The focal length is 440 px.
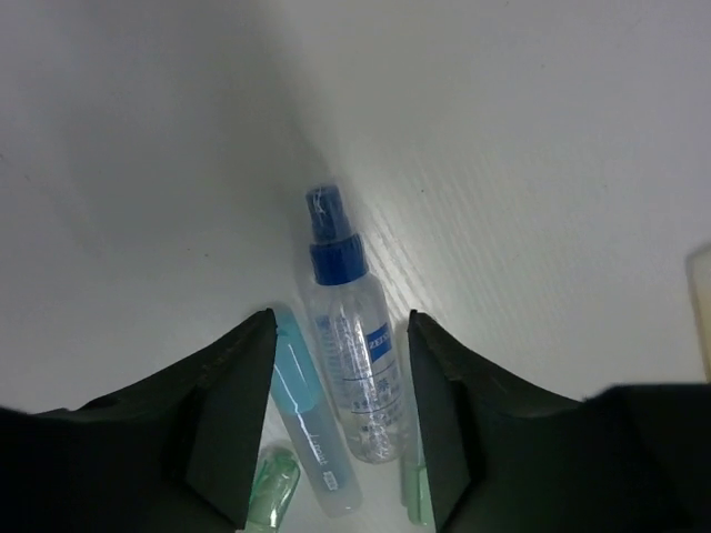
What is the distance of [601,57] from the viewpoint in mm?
194

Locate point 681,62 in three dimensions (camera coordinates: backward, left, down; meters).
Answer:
(-0.200, -0.149, -0.095)

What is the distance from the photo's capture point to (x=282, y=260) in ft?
0.64

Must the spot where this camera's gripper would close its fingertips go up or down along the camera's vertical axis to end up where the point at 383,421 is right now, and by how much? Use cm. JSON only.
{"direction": "down", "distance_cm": 5.3}

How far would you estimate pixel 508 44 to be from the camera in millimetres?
186

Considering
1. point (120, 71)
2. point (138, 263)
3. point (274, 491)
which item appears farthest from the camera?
point (274, 491)

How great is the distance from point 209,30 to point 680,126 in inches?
8.63

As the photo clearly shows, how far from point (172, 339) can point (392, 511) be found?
15.8 cm

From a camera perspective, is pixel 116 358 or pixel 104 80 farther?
pixel 116 358

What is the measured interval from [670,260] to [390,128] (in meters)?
0.17

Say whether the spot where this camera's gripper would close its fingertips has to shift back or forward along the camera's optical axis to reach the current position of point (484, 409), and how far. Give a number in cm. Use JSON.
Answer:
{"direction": "back", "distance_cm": 8.5}

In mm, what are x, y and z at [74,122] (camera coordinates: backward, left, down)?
(-168, 111, -56)

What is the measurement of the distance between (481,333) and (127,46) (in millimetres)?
201

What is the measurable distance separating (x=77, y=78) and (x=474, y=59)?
0.16 metres

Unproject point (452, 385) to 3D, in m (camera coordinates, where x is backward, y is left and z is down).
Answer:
(-0.082, -0.018, 0.023)

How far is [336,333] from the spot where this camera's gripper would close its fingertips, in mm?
37

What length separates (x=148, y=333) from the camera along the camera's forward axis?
19.6cm

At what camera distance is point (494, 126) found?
0.19 m

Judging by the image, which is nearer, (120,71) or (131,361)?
(120,71)

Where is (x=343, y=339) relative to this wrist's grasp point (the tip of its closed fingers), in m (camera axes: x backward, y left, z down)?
(-0.035, 0.000, 0.012)

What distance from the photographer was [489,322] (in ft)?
0.73

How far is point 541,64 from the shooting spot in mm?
190

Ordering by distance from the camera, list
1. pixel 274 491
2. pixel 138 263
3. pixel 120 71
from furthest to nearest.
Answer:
pixel 274 491, pixel 138 263, pixel 120 71

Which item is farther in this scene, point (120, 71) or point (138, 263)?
point (138, 263)

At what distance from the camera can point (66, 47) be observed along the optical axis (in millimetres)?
160

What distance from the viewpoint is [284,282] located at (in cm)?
19.9
